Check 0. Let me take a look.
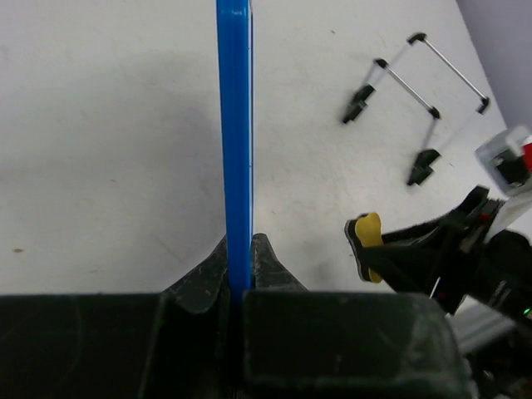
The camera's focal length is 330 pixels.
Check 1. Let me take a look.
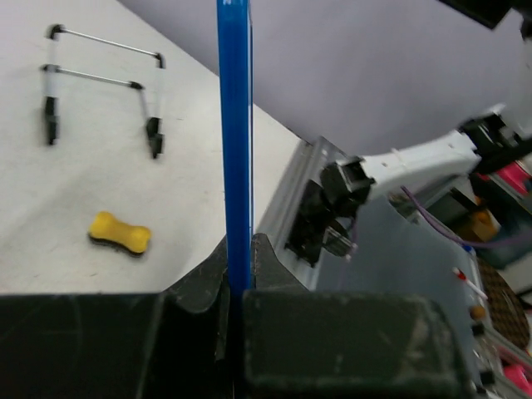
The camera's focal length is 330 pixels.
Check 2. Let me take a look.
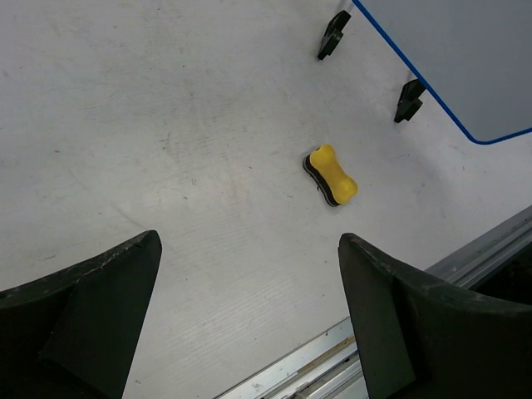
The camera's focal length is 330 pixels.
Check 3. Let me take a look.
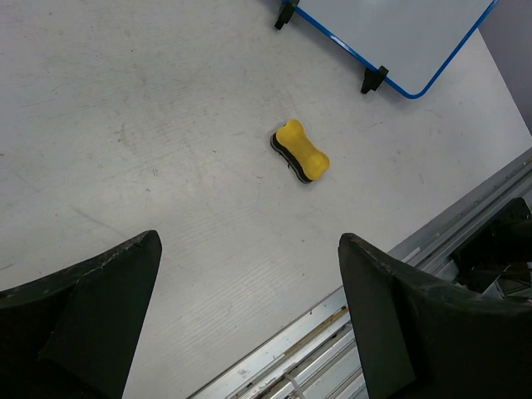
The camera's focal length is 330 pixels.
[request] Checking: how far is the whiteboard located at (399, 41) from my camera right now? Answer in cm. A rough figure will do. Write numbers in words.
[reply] forty-two centimetres
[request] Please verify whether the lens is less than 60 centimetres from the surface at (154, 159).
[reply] yes
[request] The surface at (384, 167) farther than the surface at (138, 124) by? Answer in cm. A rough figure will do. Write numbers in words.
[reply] twelve centimetres
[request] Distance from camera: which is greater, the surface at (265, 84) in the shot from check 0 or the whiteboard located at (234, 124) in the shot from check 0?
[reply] the surface at (265, 84) in the shot from check 0
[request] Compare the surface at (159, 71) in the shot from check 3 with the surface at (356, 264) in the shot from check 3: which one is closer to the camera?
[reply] the surface at (356, 264) in the shot from check 3
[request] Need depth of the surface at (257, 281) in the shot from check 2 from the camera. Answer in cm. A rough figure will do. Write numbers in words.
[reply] thirty-four centimetres
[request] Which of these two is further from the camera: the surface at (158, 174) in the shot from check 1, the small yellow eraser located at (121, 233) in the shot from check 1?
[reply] the surface at (158, 174) in the shot from check 1
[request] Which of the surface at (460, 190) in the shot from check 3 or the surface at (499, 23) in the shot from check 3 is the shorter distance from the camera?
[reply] the surface at (460, 190) in the shot from check 3
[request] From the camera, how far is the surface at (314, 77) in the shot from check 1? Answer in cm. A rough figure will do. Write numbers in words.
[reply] seventy-six centimetres
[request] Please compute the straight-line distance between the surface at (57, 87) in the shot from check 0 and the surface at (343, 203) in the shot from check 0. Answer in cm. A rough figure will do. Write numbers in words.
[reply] thirty-seven centimetres
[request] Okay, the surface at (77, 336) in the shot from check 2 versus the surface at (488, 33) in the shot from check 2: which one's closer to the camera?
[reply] the surface at (77, 336) in the shot from check 2
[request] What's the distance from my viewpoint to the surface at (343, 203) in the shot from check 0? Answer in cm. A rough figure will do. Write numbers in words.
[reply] forty-six centimetres
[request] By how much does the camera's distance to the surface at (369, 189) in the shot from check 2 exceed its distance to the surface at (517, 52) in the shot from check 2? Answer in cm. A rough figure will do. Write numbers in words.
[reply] ten centimetres
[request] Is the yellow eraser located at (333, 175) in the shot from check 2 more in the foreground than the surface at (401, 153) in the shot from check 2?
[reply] yes
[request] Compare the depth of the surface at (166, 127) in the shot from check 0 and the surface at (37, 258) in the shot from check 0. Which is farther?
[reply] the surface at (166, 127) in the shot from check 0
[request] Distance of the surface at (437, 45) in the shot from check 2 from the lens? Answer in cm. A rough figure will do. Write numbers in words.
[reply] thirty-five centimetres
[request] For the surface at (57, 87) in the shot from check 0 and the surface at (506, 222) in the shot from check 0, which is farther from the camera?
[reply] the surface at (57, 87) in the shot from check 0
